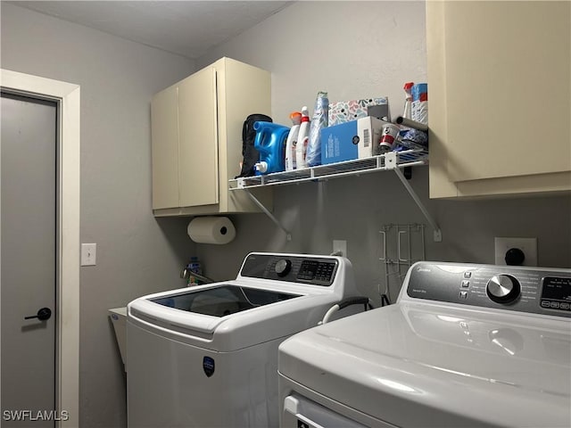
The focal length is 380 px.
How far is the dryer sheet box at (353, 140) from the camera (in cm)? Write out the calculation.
Endpoints: (321, 134), (386, 123)
Real size: about 24.0 cm
Size in the image = sqrt((386 - 321)^2 + (134 - 123)^2) = 66 px
Distance = focal length * real size / size in the image = 380 * 24.0 / 66 = 138.2 cm
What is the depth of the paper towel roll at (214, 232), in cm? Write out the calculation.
Endpoints: (187, 231), (236, 231)
Real size: about 29.4 cm
Size in the image = 236 - 187 = 49 px
Distance = focal length * real size / size in the image = 380 * 29.4 / 49 = 228.0 cm
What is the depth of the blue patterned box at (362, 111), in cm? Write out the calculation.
Endpoints: (328, 114), (389, 108)
Real size: about 23.9 cm
Size in the image = sqrt((389 - 328)^2 + (114 - 108)^2) = 61 px
Distance = focal length * real size / size in the image = 380 * 23.9 / 61 = 148.9 cm
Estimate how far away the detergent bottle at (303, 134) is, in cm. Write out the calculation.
Endpoints: (305, 106), (299, 169)
Real size: about 27.2 cm
Size in the image = sqrt((305 - 299)^2 + (169 - 106)^2) = 63 px
Distance = focal length * real size / size in the image = 380 * 27.2 / 63 = 164.1 cm
